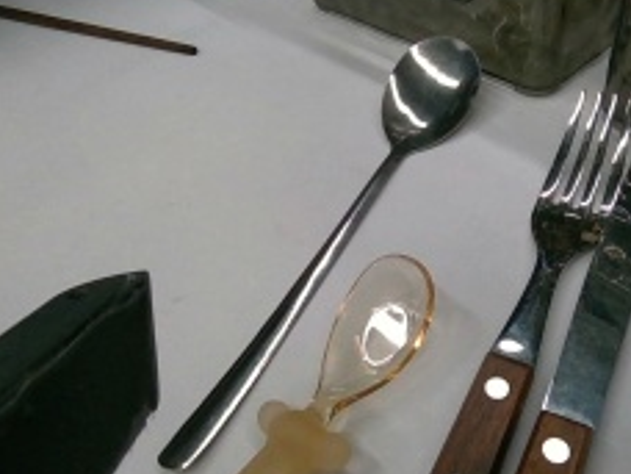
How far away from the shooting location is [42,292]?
212 mm

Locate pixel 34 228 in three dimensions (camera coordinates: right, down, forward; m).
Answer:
(-0.104, -0.003, 0.238)

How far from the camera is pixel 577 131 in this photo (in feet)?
0.674

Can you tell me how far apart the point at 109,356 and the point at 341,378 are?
91 mm

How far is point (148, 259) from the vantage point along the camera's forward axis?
213 millimetres

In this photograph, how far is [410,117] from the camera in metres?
0.222

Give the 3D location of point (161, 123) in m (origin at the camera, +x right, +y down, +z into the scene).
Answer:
(-0.066, -0.049, 0.271)

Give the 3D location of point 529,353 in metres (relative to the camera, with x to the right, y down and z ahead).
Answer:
(0.056, 0.030, 0.151)

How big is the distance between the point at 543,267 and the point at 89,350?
135 millimetres

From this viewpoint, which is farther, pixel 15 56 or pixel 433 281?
pixel 15 56

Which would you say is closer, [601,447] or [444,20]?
[601,447]

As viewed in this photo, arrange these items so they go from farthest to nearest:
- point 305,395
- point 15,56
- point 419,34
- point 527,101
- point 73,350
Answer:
1. point 15,56
2. point 419,34
3. point 527,101
4. point 305,395
5. point 73,350

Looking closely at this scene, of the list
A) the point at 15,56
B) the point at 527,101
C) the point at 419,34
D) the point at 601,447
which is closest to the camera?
the point at 601,447

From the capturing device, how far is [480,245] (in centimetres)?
18.6

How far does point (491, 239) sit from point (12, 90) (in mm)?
257

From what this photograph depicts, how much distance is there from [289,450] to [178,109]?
180mm

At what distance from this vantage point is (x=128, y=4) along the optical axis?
14.52 inches

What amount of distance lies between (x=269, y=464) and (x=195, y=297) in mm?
69

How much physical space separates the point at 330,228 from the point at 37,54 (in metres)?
0.230

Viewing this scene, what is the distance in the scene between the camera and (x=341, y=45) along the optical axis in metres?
0.287

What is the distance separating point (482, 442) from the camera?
13.5cm

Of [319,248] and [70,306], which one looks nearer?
[70,306]

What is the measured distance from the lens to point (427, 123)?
0.723 feet
